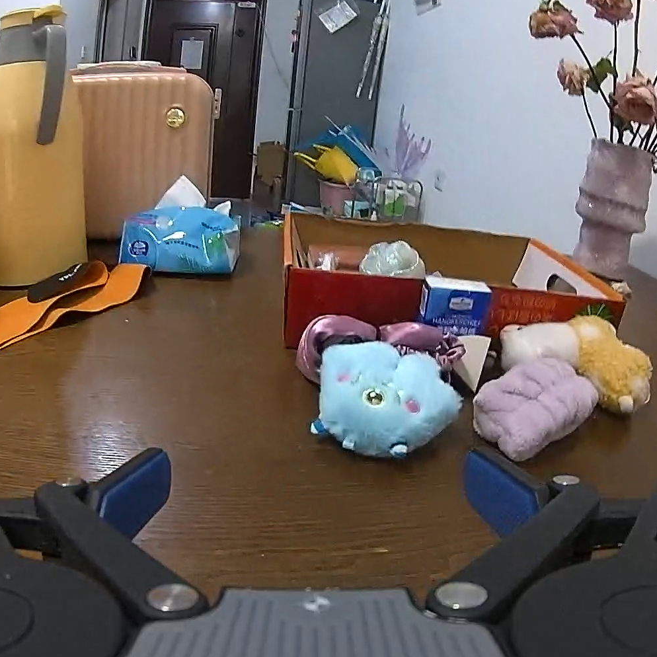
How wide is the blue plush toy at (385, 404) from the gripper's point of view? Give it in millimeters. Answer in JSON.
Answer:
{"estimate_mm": 89}
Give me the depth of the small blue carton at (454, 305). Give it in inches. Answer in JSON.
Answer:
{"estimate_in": 14.7}
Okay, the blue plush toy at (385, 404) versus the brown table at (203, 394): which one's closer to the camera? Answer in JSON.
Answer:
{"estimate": "blue plush toy"}
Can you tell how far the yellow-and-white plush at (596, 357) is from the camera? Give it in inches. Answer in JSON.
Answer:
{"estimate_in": 14.1}
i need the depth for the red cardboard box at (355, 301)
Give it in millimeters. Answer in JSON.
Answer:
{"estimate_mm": 395}
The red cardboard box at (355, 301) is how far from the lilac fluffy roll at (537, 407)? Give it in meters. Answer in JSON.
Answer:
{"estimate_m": 0.166}
